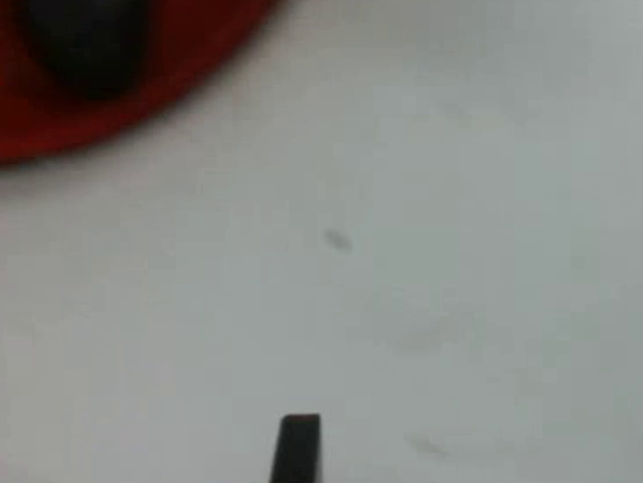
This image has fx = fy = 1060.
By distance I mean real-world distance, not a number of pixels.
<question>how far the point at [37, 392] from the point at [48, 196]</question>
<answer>62 millimetres</answer>
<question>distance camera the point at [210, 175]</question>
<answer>336 millimetres</answer>
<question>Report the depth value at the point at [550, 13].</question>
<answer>327 millimetres</answer>
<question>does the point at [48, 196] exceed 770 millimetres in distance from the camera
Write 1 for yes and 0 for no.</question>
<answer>0</answer>
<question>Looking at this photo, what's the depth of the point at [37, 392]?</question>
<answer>342 millimetres</answer>
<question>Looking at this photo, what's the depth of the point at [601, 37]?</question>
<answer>326 millimetres</answer>
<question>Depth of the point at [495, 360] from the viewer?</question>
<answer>334 millimetres</answer>
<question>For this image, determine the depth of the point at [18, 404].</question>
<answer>343 millimetres</answer>
